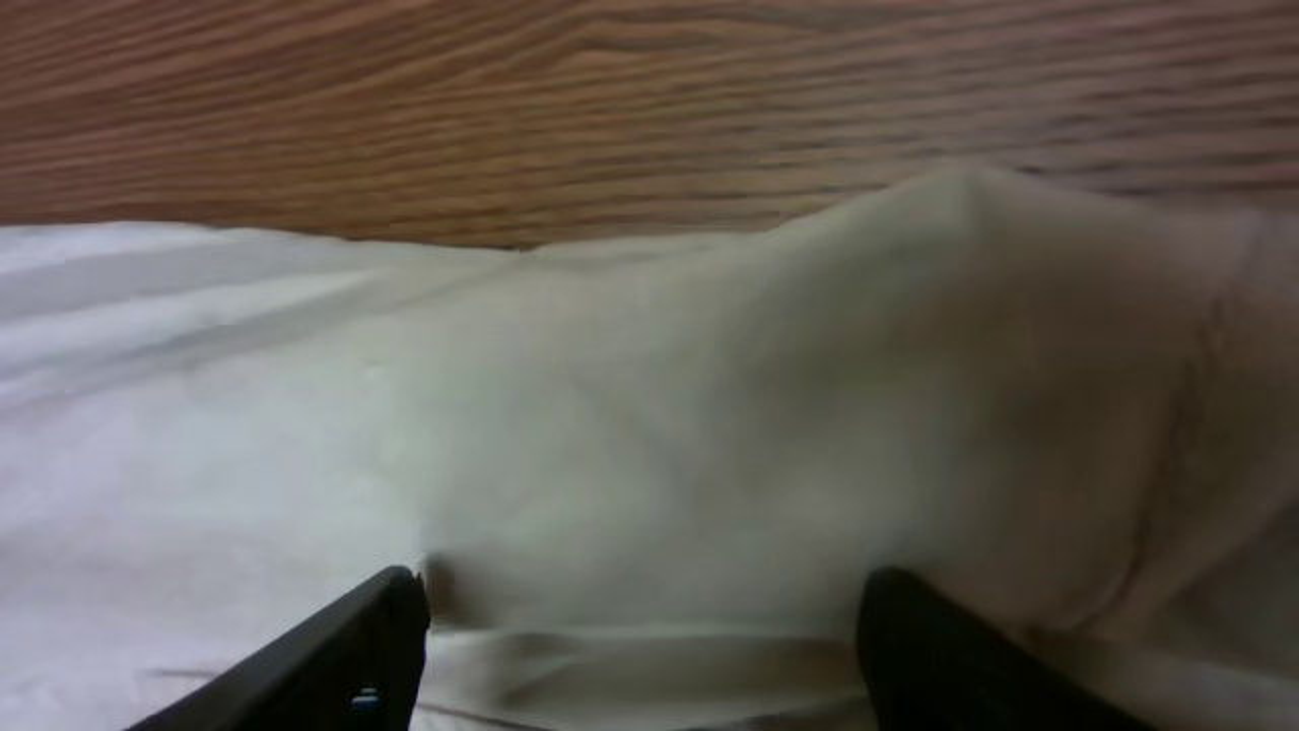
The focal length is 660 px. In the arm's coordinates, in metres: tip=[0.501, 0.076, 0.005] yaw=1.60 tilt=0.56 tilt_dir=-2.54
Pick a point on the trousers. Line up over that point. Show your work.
Trousers: pixel (670, 425)
Where the gripper would land: (671, 576)
Error right in the image ≈ 0.000 m
Error up in the image ≈ 0.025 m
Image right, in the arm's axes = (cos(yaw), sin(yaw)) = (cos(1.60), sin(1.60)) = (-0.029, 1.000)
Image up, in the arm's axes = (-sin(yaw), cos(yaw)) = (-1.000, -0.029)
Move = error right × image right + error up × image up = 0.000 × (-0.029, 1.000) + 0.025 × (-1.000, -0.029) = (-0.025, -0.001) m
Goal = tip + move = (0.501, 0.076) + (-0.025, -0.001) = (0.476, 0.075) m
Distance to move = √((-0.025)² + (-0.001)²) = 0.025 m
Lined up to begin with (within 0.02 m)? 0.025 ≥ 0.02, so no
